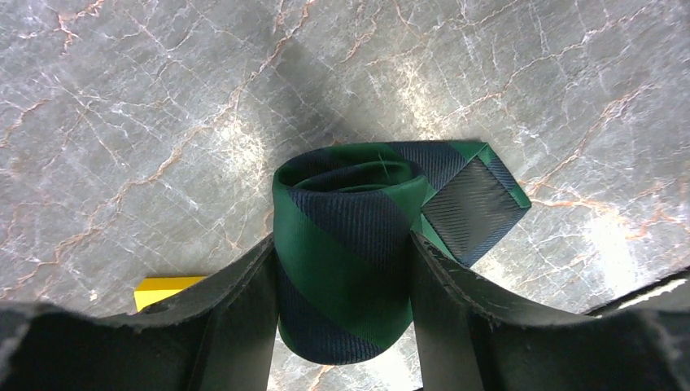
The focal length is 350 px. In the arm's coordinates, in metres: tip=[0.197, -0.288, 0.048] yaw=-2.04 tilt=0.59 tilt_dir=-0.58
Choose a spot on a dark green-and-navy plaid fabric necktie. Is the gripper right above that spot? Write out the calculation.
Dark green-and-navy plaid fabric necktie: pixel (351, 248)
Where the gripper would land: (345, 240)
Error right in the picture ≈ -0.001 m
Error up in the picture ≈ 0.013 m, ignoring height (the point only appears below the landing spot because of the viewpoint)
Picture right, in the arm's axes = (cos(yaw), sin(yaw)) = (cos(-2.04), sin(-2.04)) = (-0.452, -0.892)
Picture up, in the arm's axes = (-sin(yaw), cos(yaw)) = (0.892, -0.452)
Move = error right × picture right + error up × picture up = -0.001 × (-0.452, -0.892) + 0.013 × (0.892, -0.452) = (0.012, -0.005) m
Goal = tip + move = (0.197, -0.288) + (0.012, -0.005) = (0.209, -0.293) m
Length of the move = √(0.012² + (-0.005)²) = 0.013 m
Lined up (within 0.02 m)? 0.013 < 0.02, so yes
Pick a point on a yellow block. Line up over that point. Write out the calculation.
Yellow block: pixel (156, 288)
Where the gripper would land: (345, 240)
Error right in the picture ≈ -0.097 m
Error up in the picture ≈ -0.038 m
Picture right, in the arm's axes = (cos(yaw), sin(yaw)) = (cos(-2.04), sin(-2.04)) = (-0.452, -0.892)
Picture up, in the arm's axes = (-sin(yaw), cos(yaw)) = (0.892, -0.452)
Move = error right × picture right + error up × picture up = -0.097 × (-0.452, -0.892) + (-0.038) × (0.892, -0.452) = (0.010, 0.104) m
Goal = tip + move = (0.197, -0.288) + (0.010, 0.104) = (0.207, -0.184) m
Length of the move = √(0.010² + 0.104²) = 0.104 m
Already lined up (within 0.02 m)? 0.104 ≥ 0.02, so no
